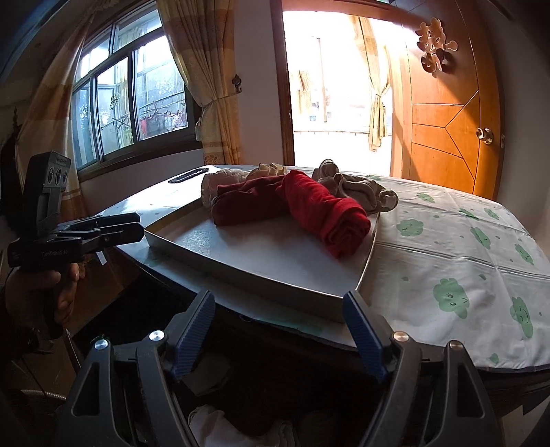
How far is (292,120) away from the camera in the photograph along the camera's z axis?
3.777 ft

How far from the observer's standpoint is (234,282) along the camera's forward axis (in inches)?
7.60

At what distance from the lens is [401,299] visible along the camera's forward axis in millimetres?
163

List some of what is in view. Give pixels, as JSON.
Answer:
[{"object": "dark drawer", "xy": [220, 405]}]

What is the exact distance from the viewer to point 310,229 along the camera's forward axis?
0.26 metres

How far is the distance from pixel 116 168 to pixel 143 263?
1.67 m

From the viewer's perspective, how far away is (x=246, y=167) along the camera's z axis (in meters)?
0.71

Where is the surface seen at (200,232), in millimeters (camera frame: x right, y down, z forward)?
(-115, -6, 303)

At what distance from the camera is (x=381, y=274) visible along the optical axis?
0.20 m

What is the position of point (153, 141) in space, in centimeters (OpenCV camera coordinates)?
(-91.3, -70.5, 125.1)

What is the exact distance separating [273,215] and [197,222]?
12.8 cm

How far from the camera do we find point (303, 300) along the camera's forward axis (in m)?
0.16

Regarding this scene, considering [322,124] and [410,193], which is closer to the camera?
[410,193]

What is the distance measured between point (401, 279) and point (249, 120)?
1.24 metres

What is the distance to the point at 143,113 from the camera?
1.19 meters

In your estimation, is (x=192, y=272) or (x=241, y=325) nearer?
(x=241, y=325)

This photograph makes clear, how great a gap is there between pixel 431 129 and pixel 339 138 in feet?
6.47

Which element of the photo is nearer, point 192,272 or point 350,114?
point 192,272
